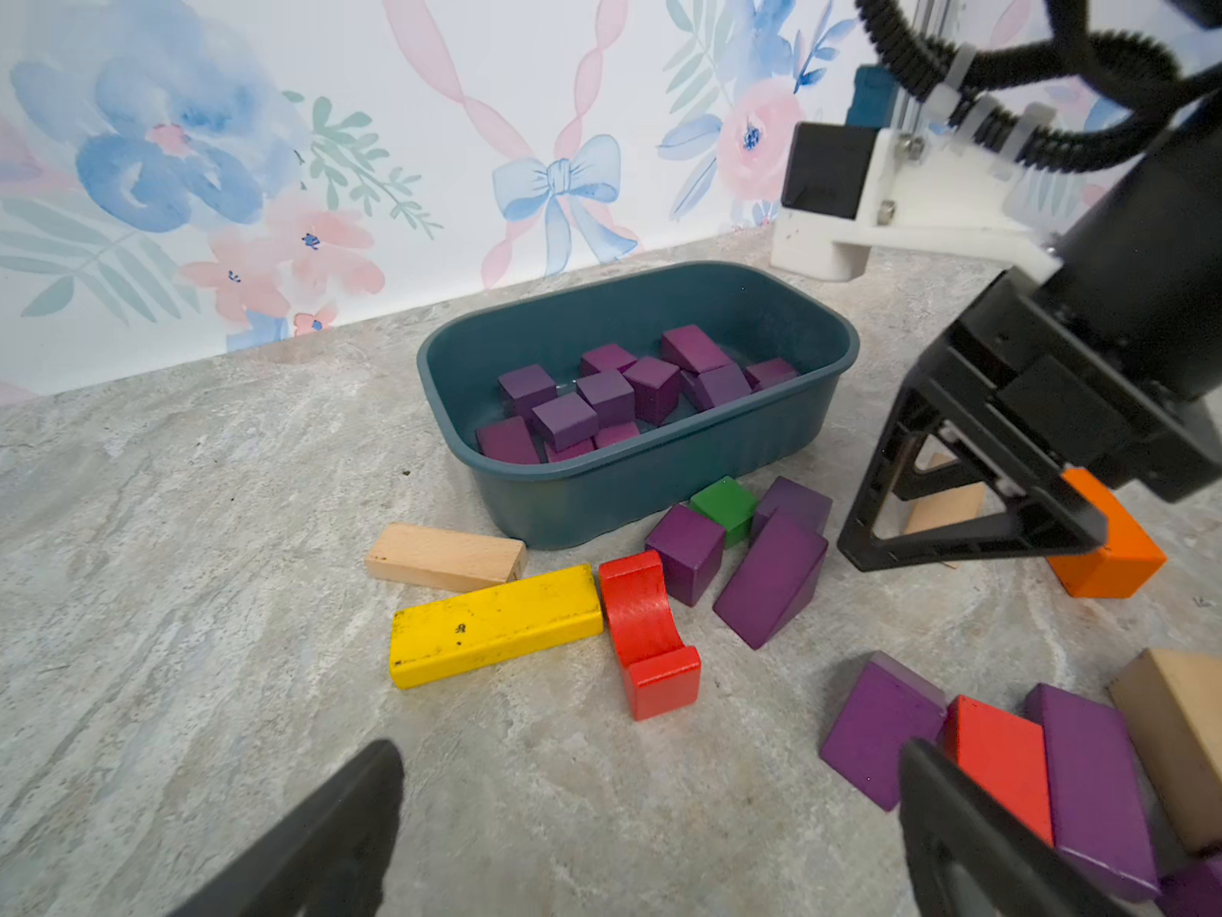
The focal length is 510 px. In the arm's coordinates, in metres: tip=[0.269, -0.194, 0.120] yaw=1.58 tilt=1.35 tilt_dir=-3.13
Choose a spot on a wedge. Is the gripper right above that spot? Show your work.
Wedge: at (771, 575)
Where the gripper would land: (659, 914)
Gap right in the image ≈ 0.051 m
Gap up in the image ≈ 0.109 m
Image right, in the arm's axes = (cos(yaw), sin(yaw)) = (cos(1.58), sin(1.58)) = (-0.009, 1.000)
Image up, in the arm's axes = (-sin(yaw), cos(yaw)) = (-1.000, -0.009)
Move = gap right × image right + gap up × image up = 0.051 × (-0.009, 1.000) + 0.109 × (-1.000, -0.009) = (-0.109, 0.050) m
Goal = tip + move = (0.269, -0.194) + (-0.109, 0.050) = (0.160, -0.144) m
Length of the move = √((-0.109)² + 0.050²) = 0.120 m
Lined up (within 0.02 m)? 0.120 ≥ 0.02, so no
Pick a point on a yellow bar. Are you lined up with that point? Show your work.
Yellow bar: at (496, 624)
Where the gripper would land: (659, 914)
Gap right in the image ≈ -0.071 m
Gap up in the image ≈ 0.090 m
Image right, in the arm's axes = (cos(yaw), sin(yaw)) = (cos(1.58), sin(1.58)) = (-0.009, 1.000)
Image up, in the arm's axes = (-sin(yaw), cos(yaw)) = (-1.000, -0.009)
Move = gap right × image right + gap up × image up = -0.071 × (-0.009, 1.000) + 0.090 × (-1.000, -0.009) = (-0.089, -0.072) m
Goal = tip + move = (0.269, -0.194) + (-0.089, -0.072) = (0.180, -0.266) m
Length of the move = √((-0.089)² + (-0.072)²) = 0.114 m
Lined up (within 0.02 m)? 0.114 ≥ 0.02, so no
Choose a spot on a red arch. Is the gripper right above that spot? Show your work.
Red arch: at (648, 628)
Where the gripper would land: (659, 914)
Gap right in the image ≈ -0.004 m
Gap up in the image ≈ 0.089 m
Image right, in the arm's axes = (cos(yaw), sin(yaw)) = (cos(1.58), sin(1.58)) = (-0.009, 1.000)
Image up, in the arm's axes = (-sin(yaw), cos(yaw)) = (-1.000, -0.009)
Move = gap right × image right + gap up × image up = -0.004 × (-0.009, 1.000) + 0.089 × (-1.000, -0.009) = (-0.089, -0.005) m
Goal = tip + move = (0.269, -0.194) + (-0.089, -0.005) = (0.180, -0.199) m
Length of the move = √((-0.089)² + (-0.005)²) = 0.089 m
Lined up (within 0.02 m)? 0.089 ≥ 0.02, so no
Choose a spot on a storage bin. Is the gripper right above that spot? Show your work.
Storage bin: at (625, 490)
Where the gripper would land: (659, 914)
Gap right in the image ≈ -0.016 m
Gap up in the image ≈ 0.149 m
Image right, in the arm's axes = (cos(yaw), sin(yaw)) = (cos(1.58), sin(1.58)) = (-0.009, 1.000)
Image up, in the arm's axes = (-sin(yaw), cos(yaw)) = (-1.000, -0.009)
Move = gap right × image right + gap up × image up = -0.016 × (-0.009, 1.000) + 0.149 × (-1.000, -0.009) = (-0.149, -0.017) m
Goal = tip + move = (0.269, -0.194) + (-0.149, -0.017) = (0.120, -0.211) m
Length of the move = √((-0.149)² + (-0.017)²) = 0.150 m
Lined up (within 0.02 m)? 0.150 ≥ 0.02, so no
